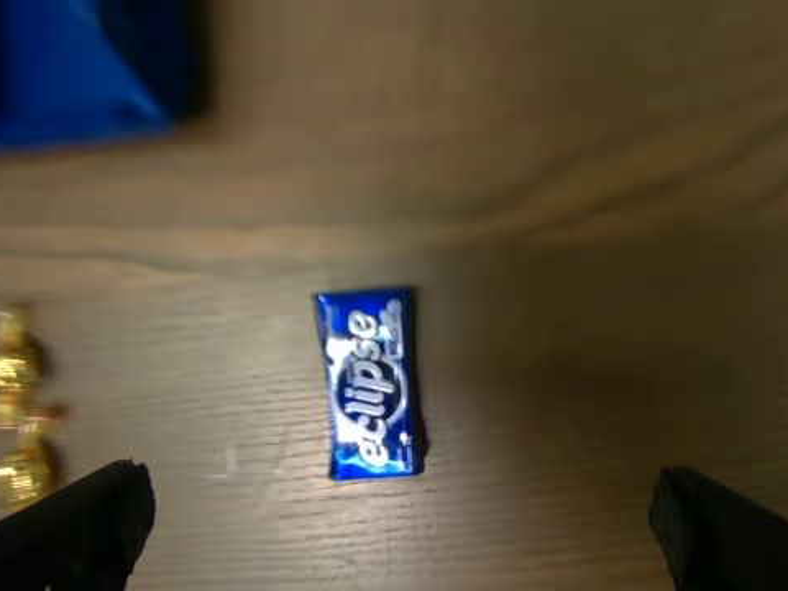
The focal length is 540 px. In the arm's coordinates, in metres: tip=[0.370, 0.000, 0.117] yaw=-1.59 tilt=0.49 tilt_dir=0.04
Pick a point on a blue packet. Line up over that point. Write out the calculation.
Blue packet: at (370, 386)
Spot straight below the gripper: (420, 368)
Offset right in the image ≈ -0.020 m
Offset up in the image ≈ -0.004 m
Image right, in the arm's axes = (cos(yaw), sin(yaw)) = (cos(-1.59), sin(-1.59)) = (-0.019, -1.000)
Image up, in the arm's axes = (-sin(yaw), cos(yaw)) = (1.000, -0.019)
Move = offset right * image right + offset up * image up = -0.020 * (-0.019, -1.000) + (-0.004) * (1.000, -0.019) = (-0.004, 0.020) m
Goal = tip + move = (0.370, 0.000) + (-0.004, 0.020) = (0.366, 0.020) m
Length of the move = sqrt((-0.004)^2 + 0.020^2) = 0.02040 m
Lined up before the move (within 0.02 m)? 0.02040 >= 0.02, so no
